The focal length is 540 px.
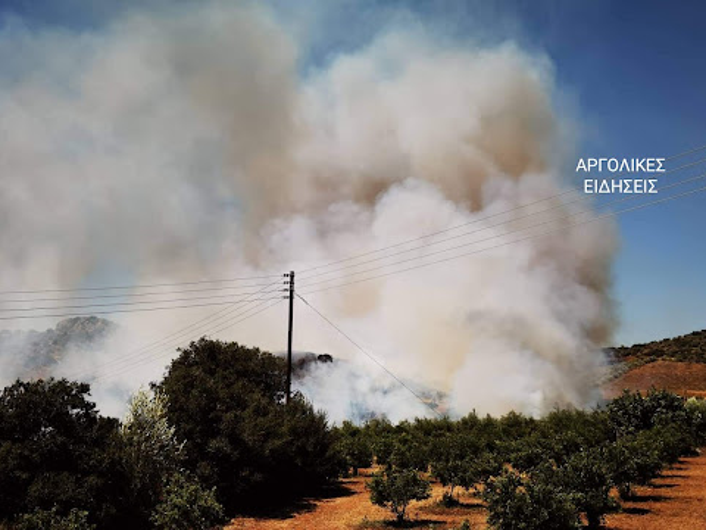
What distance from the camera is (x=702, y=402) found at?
145 feet

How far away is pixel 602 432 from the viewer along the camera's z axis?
125 feet

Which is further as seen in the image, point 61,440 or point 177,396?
point 177,396

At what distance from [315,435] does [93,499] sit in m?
15.8

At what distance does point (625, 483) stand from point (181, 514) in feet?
61.7

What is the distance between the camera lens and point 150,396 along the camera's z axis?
25003 mm

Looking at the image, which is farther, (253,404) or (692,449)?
(692,449)

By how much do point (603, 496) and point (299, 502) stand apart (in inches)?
638

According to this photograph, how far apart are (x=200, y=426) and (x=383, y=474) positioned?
30.7 feet

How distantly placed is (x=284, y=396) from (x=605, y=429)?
73.4 ft

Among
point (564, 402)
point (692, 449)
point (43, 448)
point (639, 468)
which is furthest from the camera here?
point (564, 402)

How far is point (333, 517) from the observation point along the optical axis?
24811mm

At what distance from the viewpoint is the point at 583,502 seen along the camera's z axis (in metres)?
17.6

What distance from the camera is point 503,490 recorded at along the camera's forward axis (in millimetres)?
15484

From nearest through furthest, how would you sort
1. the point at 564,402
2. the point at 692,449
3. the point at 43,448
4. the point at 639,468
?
the point at 43,448 → the point at 639,468 → the point at 692,449 → the point at 564,402

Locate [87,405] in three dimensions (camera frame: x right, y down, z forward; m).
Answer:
(-9.84, 5.22, 19.53)

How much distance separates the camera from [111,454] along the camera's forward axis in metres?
18.7

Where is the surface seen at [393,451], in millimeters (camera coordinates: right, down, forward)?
(2706, 12732, 36966)

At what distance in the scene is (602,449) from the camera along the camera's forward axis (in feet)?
78.3

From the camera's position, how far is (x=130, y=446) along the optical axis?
21.3 meters

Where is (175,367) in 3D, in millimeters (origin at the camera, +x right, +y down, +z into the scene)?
(-10644, 6165, 31865)

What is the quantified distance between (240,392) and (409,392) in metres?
51.3

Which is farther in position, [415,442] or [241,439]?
[415,442]
